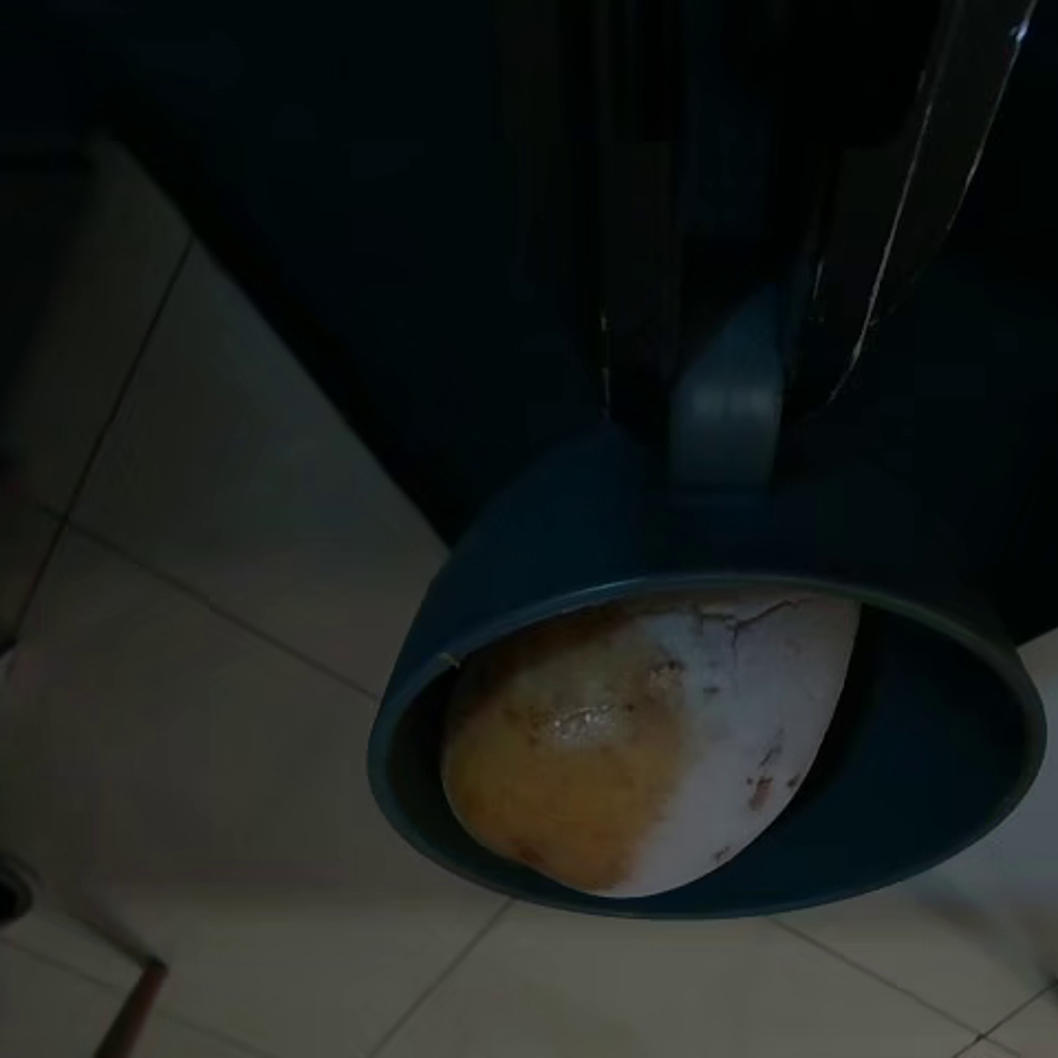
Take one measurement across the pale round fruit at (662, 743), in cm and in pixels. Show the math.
Physical span ~ 5.4 cm
Opposite edges: (439, 765), (830, 727)
Apparent span = sqrt((830 - 439)**2 + (765 - 727)**2) = 393 px
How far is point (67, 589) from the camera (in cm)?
90.4
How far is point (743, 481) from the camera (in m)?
0.083
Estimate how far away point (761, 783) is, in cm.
11.5
